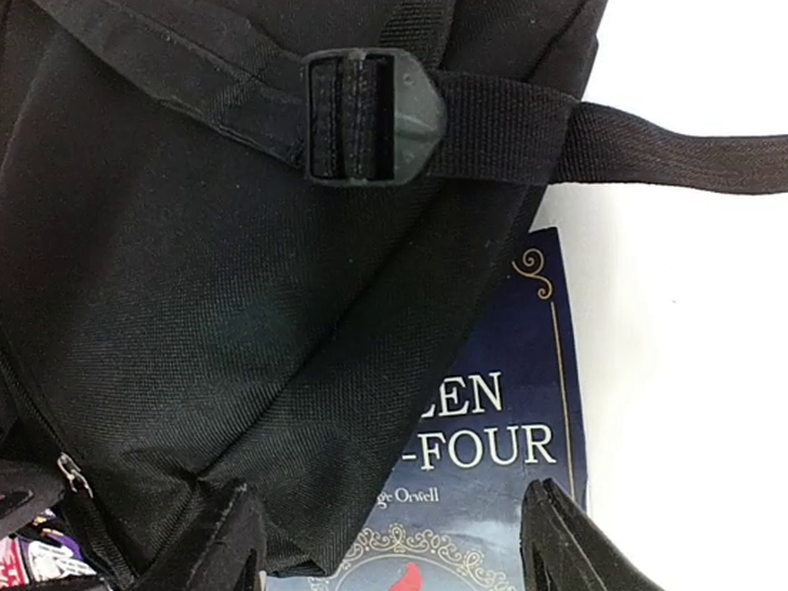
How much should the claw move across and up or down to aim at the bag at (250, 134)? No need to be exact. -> left 5 centimetres and up 6 centimetres
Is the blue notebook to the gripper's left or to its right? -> right
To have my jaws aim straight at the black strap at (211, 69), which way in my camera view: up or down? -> up
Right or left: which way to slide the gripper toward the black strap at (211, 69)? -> left
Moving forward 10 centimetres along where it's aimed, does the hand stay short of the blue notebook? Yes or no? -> no
